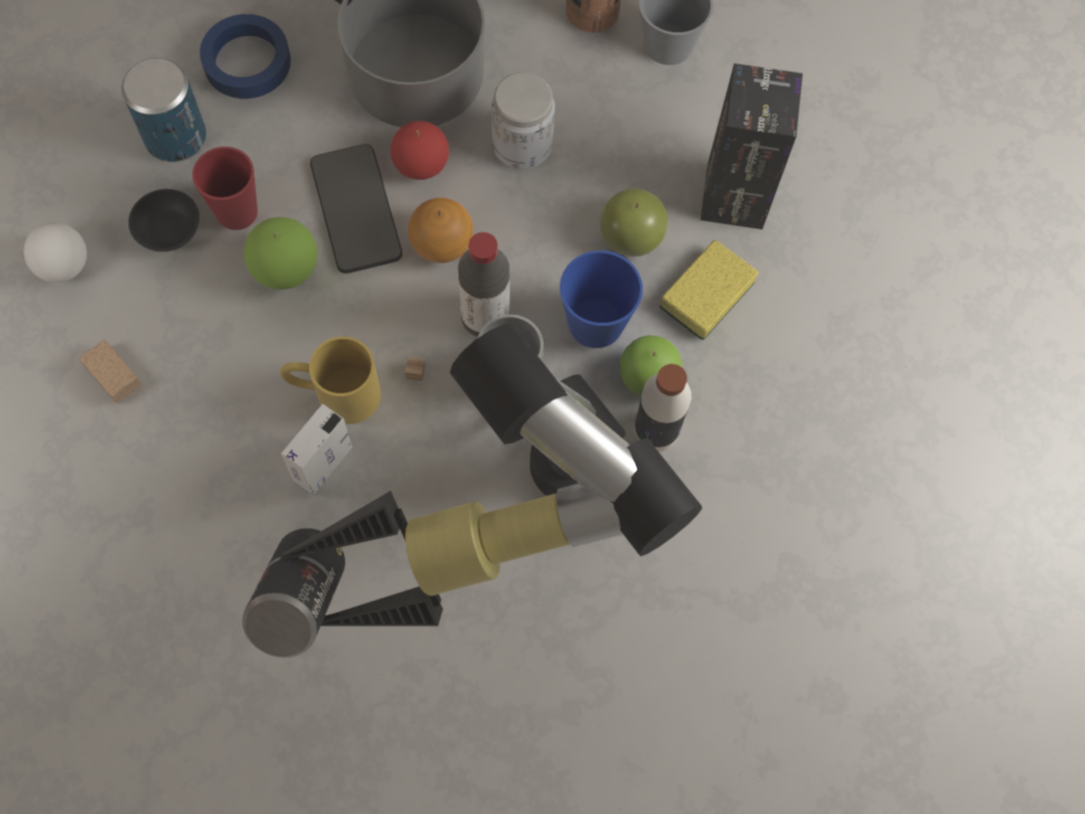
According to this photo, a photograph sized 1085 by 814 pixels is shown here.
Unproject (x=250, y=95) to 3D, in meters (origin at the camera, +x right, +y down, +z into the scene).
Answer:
(-0.351, -0.374, 1.659)

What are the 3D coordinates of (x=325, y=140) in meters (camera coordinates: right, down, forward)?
(-0.258, -0.317, 1.647)

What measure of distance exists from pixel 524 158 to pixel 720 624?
0.581 m

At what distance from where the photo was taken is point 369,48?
1.691m

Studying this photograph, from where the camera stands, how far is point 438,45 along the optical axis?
66.74 inches

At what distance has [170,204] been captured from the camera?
1601 millimetres

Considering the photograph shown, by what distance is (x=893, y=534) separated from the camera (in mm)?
1490

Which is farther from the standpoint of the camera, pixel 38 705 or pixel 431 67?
pixel 431 67

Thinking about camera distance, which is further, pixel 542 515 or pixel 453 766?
pixel 453 766

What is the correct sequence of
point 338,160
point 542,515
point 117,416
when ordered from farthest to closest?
point 338,160 → point 117,416 → point 542,515

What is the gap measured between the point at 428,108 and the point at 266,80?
0.201 metres

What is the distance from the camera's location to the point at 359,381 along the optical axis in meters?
1.533

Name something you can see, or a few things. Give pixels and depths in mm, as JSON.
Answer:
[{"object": "phone", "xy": [355, 208], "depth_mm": 1606}, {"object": "can", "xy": [292, 598], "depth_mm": 1185}]

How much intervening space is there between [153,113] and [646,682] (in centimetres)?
82.0

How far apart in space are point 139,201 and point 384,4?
1.252 ft

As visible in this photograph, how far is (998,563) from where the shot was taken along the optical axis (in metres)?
1.481

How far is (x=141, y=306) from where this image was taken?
1.563 meters

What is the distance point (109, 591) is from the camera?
1.445 meters
